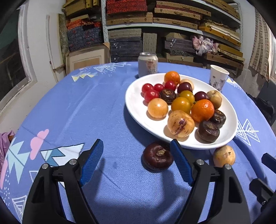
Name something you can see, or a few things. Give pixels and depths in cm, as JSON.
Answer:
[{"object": "dark fruit", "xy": [157, 156], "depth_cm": 12.7}]

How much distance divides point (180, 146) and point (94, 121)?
0.170 meters

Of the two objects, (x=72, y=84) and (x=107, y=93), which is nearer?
(x=107, y=93)

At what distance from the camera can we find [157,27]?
0.927 metres

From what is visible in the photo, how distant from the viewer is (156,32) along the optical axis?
0.989 metres

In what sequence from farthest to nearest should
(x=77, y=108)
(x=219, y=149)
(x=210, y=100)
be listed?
(x=77, y=108)
(x=210, y=100)
(x=219, y=149)

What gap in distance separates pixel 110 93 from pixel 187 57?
3.958 feet

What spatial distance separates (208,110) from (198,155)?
0.259 ft

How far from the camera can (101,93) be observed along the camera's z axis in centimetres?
28.5

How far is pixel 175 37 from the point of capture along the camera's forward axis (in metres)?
0.939

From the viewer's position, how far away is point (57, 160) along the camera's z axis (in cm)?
13.5

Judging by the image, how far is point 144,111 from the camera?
0.211 m

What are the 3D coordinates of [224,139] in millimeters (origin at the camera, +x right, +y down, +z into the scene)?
(144, 42, 124)

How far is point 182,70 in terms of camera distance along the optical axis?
41.0 centimetres

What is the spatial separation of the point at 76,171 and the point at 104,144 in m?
0.103

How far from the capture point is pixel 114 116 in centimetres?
21.4

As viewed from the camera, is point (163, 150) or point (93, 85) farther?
point (93, 85)

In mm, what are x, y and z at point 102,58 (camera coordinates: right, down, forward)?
(-398, -645, 1073)
